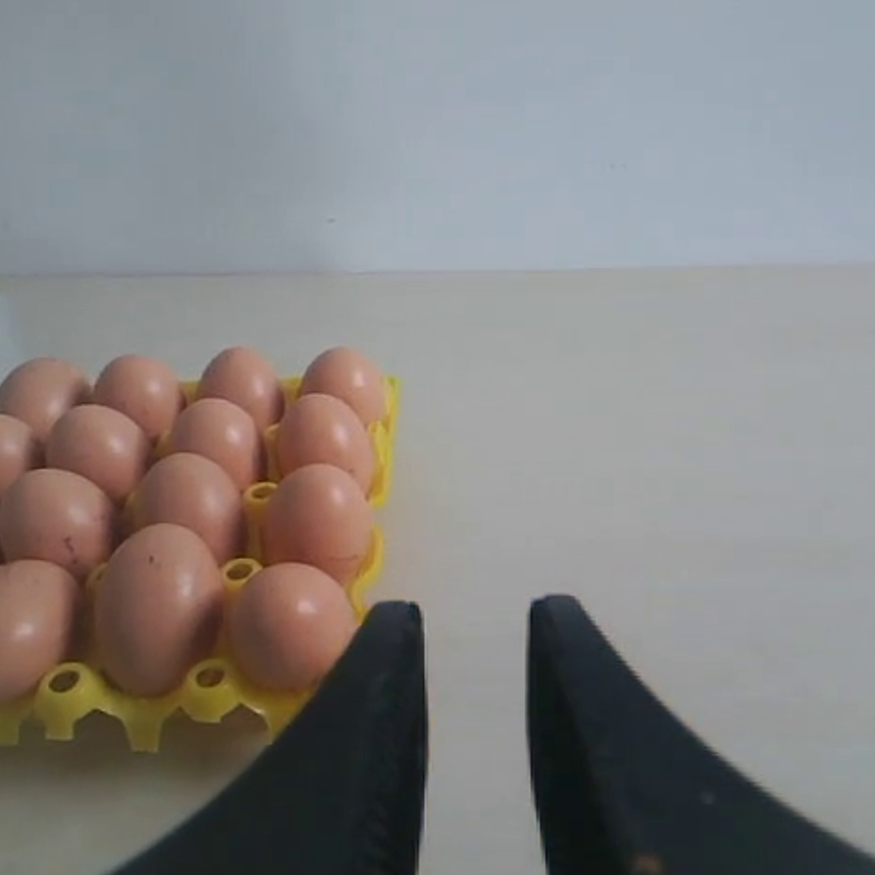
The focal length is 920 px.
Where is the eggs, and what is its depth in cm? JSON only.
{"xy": [188, 496], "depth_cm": 34.7}
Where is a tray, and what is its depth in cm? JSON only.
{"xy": [131, 715], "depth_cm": 31.1}
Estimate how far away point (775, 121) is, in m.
0.637
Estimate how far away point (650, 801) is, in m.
0.072
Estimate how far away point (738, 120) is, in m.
0.637
